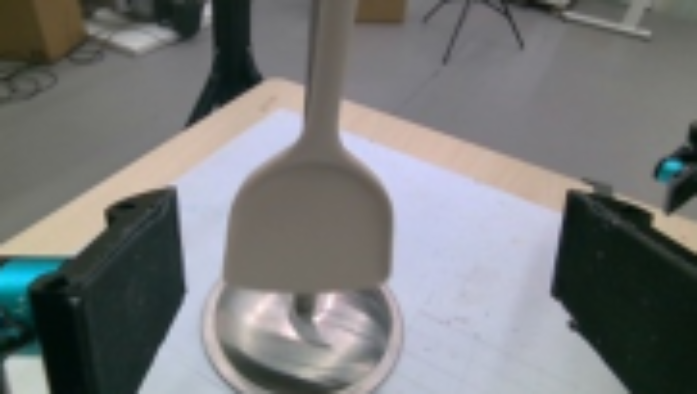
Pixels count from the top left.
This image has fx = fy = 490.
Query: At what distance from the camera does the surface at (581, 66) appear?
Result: 2.58 m
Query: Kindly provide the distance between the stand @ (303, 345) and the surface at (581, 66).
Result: 2.68 m
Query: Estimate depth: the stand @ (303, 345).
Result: 0.34 m
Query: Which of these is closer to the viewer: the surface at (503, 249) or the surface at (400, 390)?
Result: the surface at (400, 390)
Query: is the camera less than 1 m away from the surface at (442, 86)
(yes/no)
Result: no
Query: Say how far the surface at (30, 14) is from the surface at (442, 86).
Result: 1.68 m
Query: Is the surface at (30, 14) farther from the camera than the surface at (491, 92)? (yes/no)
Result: no
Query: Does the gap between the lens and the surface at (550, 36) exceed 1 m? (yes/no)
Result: yes
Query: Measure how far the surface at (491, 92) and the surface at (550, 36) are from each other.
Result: 1.01 m
